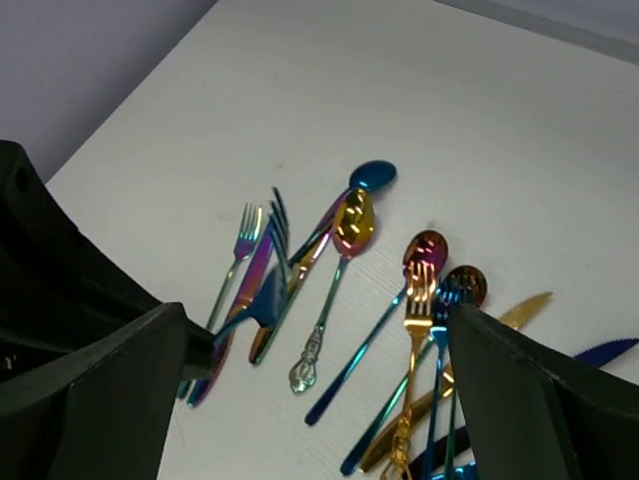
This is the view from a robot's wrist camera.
Work out how far pixel [393, 199] is from the camera's viewpoint.
527 mm
Checking: how far is the gold spoon at [353, 221] from my camera right now?
500 mm
Which is closest to the camera between pixel [550, 26] and the gold fork at [416, 323]?
the gold fork at [416, 323]
the depth at the pink spoon at [425, 247]?
465 mm
Pixel [59, 162] vs pixel [434, 241]: how much deeper into the scene is the first?
267 mm
camera to pixel [499, 349] distance pls
104 mm
